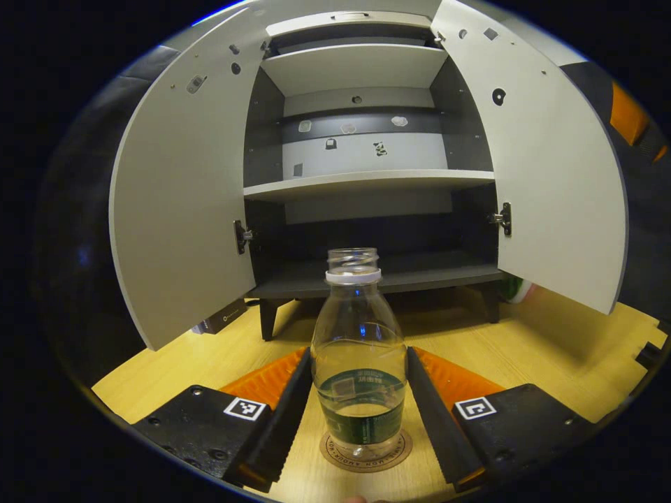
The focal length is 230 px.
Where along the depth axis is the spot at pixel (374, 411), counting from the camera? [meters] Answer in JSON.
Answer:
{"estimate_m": 0.103}
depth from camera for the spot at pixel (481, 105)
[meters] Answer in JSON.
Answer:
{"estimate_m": 0.267}
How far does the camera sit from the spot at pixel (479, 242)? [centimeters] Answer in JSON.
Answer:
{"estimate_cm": 41.2}
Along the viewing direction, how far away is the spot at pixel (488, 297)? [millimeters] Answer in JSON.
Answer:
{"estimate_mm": 363}
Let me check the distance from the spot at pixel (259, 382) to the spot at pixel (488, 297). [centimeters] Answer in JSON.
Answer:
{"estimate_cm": 43.9}
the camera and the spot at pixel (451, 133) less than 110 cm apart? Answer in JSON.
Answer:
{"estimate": true}
